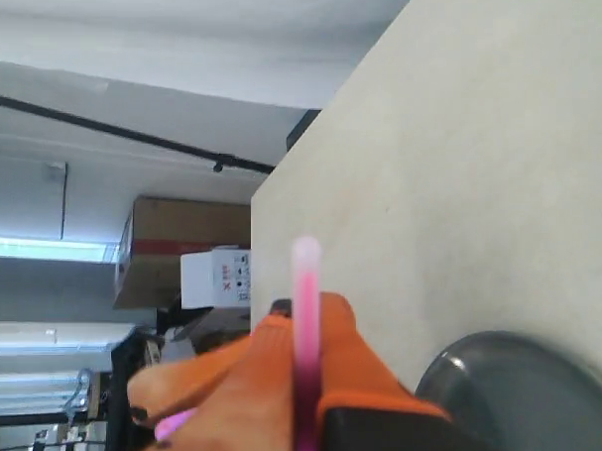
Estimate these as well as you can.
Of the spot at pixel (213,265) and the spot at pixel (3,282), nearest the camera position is the spot at pixel (213,265).
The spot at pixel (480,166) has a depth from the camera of 44 cm.
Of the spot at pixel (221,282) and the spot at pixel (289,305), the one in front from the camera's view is the spot at pixel (289,305).
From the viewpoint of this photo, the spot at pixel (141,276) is 174 cm away.
